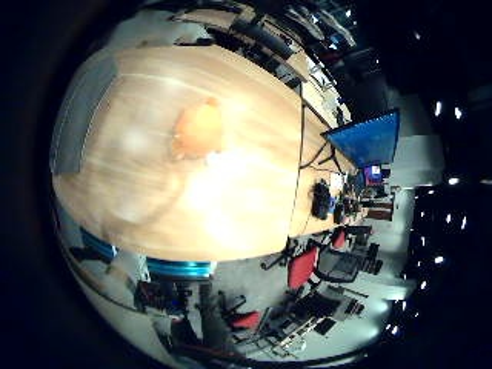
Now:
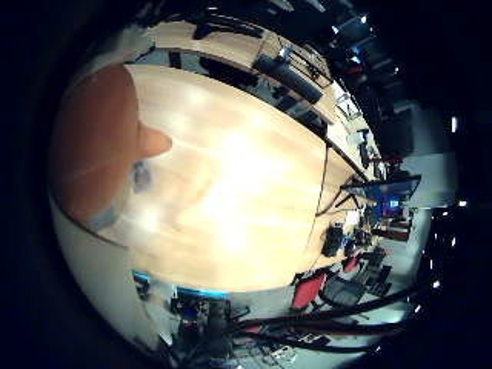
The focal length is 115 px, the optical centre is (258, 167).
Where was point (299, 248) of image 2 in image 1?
[287, 199]
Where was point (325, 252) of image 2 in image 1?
[315, 213]
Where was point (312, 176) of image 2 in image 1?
[291, 122]
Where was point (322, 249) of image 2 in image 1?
[311, 209]
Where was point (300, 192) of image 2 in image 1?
[280, 135]
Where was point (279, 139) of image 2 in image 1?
[254, 83]
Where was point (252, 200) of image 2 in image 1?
[229, 133]
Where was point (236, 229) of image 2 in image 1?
[210, 165]
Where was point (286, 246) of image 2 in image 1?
[273, 194]
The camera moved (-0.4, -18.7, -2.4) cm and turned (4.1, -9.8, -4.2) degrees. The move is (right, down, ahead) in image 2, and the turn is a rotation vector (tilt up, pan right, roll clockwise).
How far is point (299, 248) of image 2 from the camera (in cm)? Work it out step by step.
Match in image 1: (287, 199)
Lens distortion: too large to triangulate
Depth by eye ≈ 42.0 cm
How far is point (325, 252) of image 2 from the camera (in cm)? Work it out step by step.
Match in image 1: (315, 213)
Lens distortion: too large to triangulate
Depth by eye ≈ 51.3 cm
